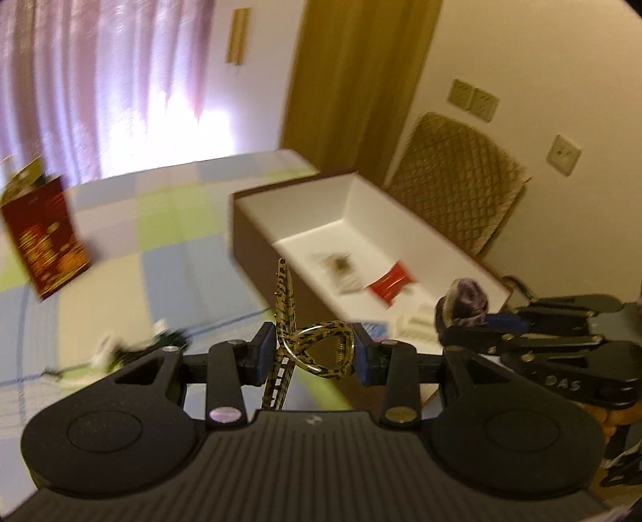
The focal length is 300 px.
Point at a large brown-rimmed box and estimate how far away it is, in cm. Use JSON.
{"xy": [301, 220], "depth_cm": 51.8}
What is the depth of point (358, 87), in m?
0.786
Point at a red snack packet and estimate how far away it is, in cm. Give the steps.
Position in the image: (386, 287)
Opposite edges: (378, 296), (407, 272)
Size in the image = √((407 − 378)² + (296 − 272)²) = 38 px
True size ≈ 6.0 cm
Distance from the camera = focal length × true size / size in the image = 300 × 6.0 / 38 = 47.4 cm
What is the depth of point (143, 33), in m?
0.882
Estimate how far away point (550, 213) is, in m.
0.659
